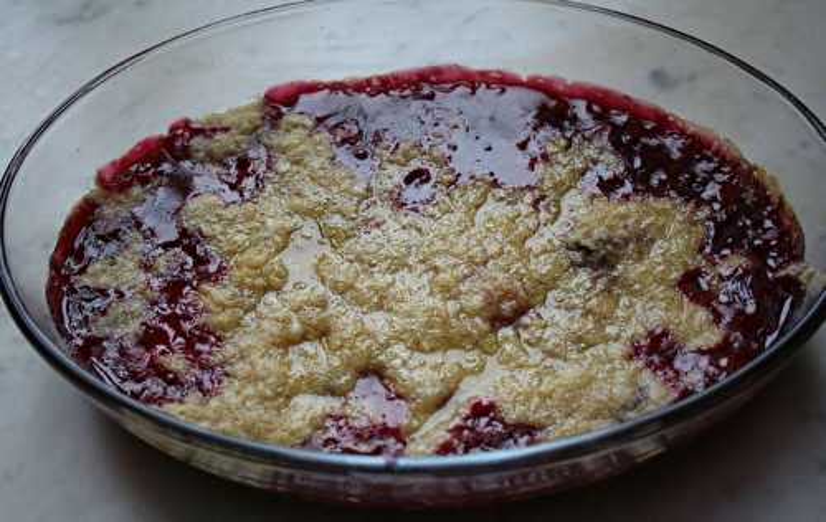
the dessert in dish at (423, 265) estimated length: 26.5 centimeters
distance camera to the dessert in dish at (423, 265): 62.6 centimeters
